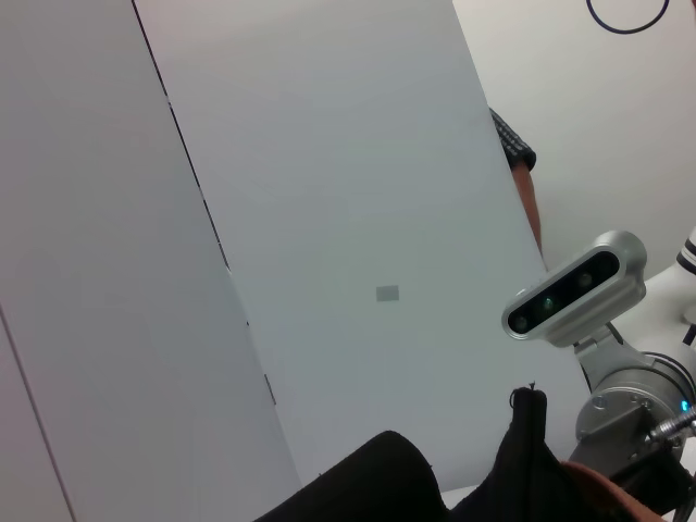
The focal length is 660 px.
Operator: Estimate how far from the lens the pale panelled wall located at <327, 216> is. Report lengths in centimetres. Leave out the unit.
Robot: 89.6
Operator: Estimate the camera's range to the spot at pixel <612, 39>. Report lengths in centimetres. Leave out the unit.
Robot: 175.6
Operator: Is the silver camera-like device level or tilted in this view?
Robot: It is tilted, with its right end higher than its left.
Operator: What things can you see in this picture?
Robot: Pale panels, a small grey rectangle, a silver camera-like device on a robot arm, black fabric-covered shapes, part of a person's arm, cables and a dark loop.
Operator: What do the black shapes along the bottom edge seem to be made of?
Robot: They look like they are covered in black fabric, with a few loose threads.
